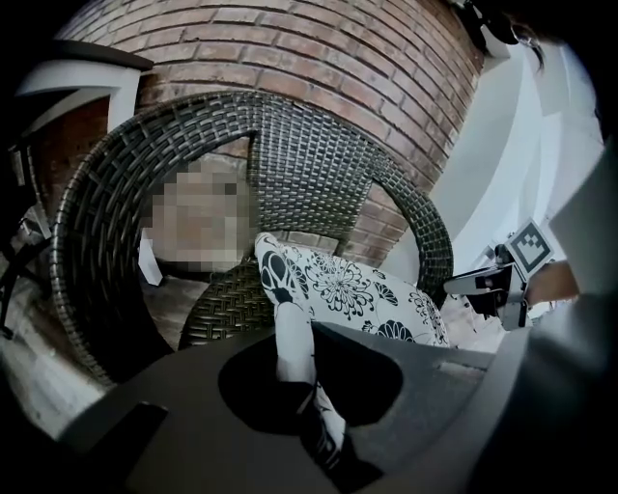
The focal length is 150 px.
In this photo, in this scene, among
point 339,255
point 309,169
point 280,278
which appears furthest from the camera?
point 339,255

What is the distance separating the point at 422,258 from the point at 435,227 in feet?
0.258

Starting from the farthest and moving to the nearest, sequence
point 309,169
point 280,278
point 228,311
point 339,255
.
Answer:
point 339,255, point 309,169, point 228,311, point 280,278

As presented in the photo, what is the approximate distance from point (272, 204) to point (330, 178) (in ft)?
0.442

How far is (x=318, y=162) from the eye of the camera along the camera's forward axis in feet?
0.874

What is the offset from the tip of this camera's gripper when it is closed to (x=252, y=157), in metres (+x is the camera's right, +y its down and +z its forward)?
(-0.100, -0.200, 0.095)

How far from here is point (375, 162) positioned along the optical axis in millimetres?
293

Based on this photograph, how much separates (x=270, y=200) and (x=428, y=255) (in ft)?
1.187

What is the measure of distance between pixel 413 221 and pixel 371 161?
17.3 centimetres

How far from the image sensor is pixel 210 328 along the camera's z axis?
0.492 feet

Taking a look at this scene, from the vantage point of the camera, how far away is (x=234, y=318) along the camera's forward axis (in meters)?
0.171

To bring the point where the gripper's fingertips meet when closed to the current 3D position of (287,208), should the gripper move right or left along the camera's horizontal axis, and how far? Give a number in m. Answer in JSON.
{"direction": "left", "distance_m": 0.052}

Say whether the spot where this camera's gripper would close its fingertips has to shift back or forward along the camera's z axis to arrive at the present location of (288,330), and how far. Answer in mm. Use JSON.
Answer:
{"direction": "back", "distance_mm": 27}

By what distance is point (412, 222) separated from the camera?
303 mm

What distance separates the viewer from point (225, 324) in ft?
0.527

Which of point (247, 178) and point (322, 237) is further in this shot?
point (322, 237)

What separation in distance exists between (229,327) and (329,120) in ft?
1.330

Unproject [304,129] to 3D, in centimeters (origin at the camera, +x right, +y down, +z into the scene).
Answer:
(-0.9, -22.4, 22.9)

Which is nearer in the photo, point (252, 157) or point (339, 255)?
point (252, 157)

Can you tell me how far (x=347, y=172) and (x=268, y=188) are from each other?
174mm

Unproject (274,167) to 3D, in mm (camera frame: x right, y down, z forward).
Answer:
(-60, -142, 231)

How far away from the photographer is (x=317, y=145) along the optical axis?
251mm

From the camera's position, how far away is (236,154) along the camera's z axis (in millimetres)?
312

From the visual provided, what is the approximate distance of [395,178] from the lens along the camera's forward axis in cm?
29.7

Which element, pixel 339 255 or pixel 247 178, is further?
pixel 339 255

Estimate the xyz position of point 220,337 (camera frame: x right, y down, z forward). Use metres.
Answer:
(-0.108, 0.109, 0.146)

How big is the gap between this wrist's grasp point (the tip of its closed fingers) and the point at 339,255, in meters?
0.296
